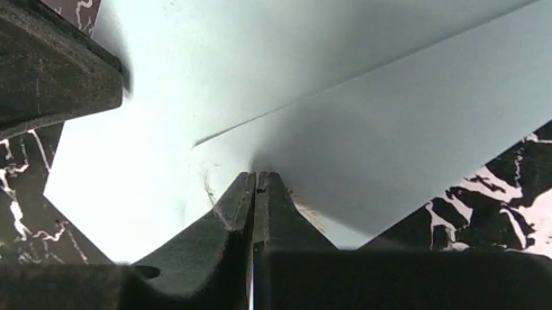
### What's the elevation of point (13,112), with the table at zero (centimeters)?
3.7 cm

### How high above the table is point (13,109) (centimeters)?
3.6 cm

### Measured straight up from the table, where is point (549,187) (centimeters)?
0.0 cm

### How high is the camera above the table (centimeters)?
10.2 cm

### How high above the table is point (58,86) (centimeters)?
2.5 cm

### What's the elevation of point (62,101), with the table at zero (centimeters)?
2.4 cm

